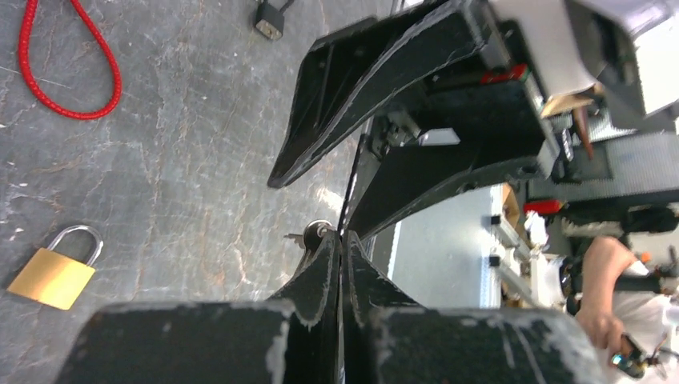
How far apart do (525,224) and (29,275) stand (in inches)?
121.47

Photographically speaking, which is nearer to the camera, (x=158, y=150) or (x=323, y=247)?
(x=323, y=247)

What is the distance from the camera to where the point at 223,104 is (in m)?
0.367

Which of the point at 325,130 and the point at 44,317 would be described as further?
the point at 44,317

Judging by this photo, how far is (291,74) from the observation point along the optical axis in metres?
0.450

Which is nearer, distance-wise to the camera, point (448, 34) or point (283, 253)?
point (448, 34)

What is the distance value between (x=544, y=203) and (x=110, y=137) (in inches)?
173.17

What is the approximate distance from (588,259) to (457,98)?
111.0 centimetres

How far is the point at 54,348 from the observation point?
9.32 inches

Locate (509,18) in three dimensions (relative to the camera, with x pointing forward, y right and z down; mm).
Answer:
(140, 67, -72)

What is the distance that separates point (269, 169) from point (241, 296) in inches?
5.59

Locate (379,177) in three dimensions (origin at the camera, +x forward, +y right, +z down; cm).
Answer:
(23.3, 2.3, -1.1)

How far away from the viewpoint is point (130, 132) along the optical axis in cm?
29.4

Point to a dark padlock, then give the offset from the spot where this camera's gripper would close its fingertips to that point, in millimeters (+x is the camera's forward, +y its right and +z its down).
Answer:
[269,19], offset (260, -88, -225)

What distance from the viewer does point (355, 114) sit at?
0.514ft

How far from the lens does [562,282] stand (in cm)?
97.8

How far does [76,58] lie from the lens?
0.895ft

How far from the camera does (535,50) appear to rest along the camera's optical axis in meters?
0.147
